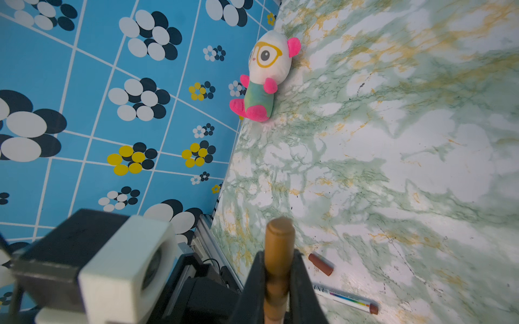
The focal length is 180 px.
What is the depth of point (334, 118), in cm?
32.3
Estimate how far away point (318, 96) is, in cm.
35.8
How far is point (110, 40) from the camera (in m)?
0.377
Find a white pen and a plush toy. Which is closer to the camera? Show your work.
White pen: at (361, 304), depth: about 23.6 cm
Plush toy: at (274, 50), depth: about 38.0 cm
Depths: 23.6 < 38.0
Closer to the camera: white pen
